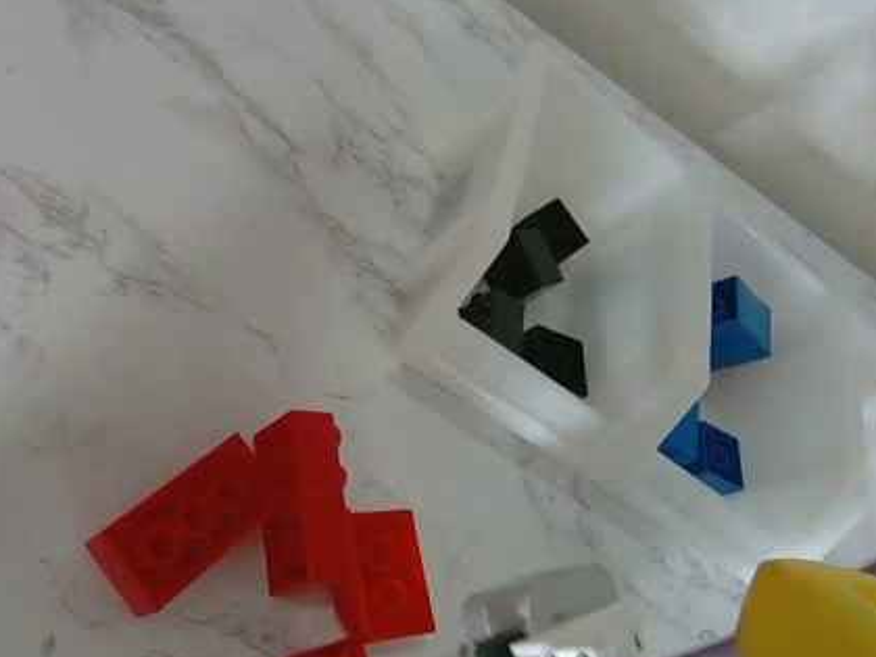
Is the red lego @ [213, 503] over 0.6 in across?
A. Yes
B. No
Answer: A.
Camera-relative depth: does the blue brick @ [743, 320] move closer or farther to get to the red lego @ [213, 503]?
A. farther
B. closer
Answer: B.
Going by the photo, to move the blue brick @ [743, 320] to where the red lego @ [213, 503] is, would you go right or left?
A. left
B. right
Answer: A.
